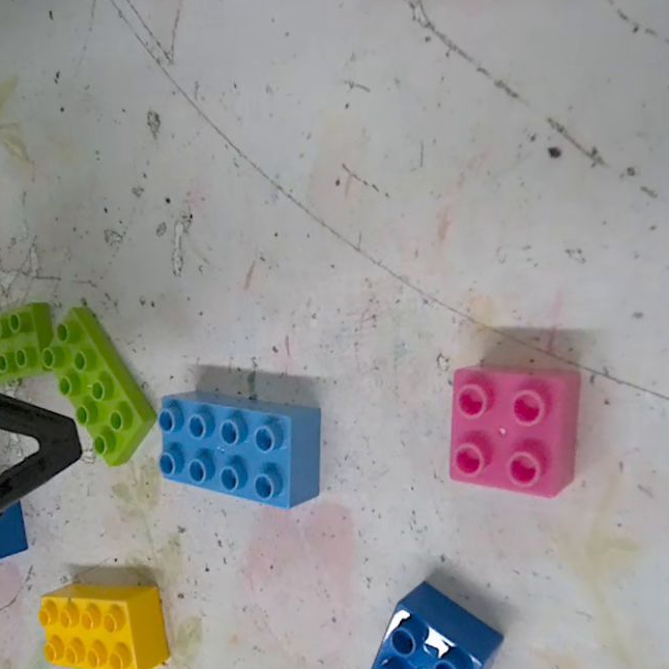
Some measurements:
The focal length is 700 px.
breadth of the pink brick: 4 centimetres
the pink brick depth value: 20 centimetres
